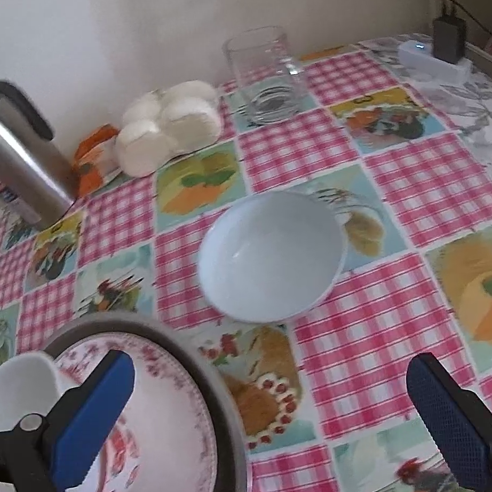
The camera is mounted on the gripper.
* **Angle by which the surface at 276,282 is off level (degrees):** 3 degrees
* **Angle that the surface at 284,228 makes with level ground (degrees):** 34 degrees
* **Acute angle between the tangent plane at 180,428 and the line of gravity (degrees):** 79 degrees
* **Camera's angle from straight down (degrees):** 38 degrees
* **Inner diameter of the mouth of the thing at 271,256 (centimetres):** 10.3 cm
